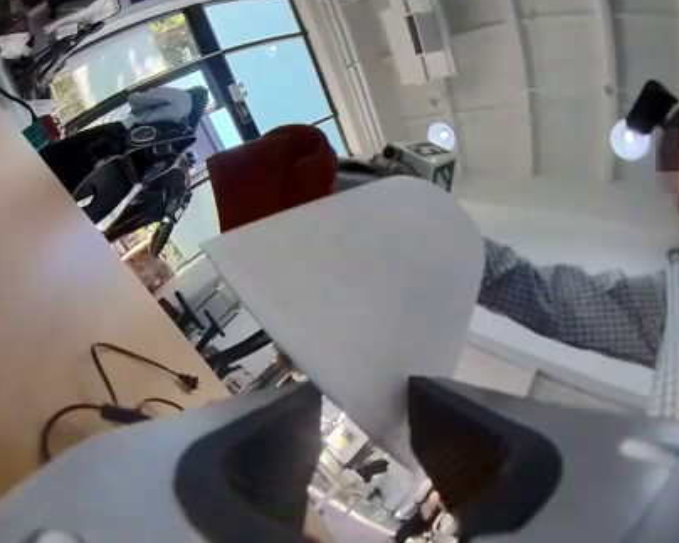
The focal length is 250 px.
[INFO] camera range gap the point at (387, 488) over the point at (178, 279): 74cm
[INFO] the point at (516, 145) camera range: 331cm
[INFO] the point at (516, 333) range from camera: 208cm
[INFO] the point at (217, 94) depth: 293cm
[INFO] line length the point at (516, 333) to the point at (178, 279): 400cm
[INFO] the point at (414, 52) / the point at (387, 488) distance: 734cm
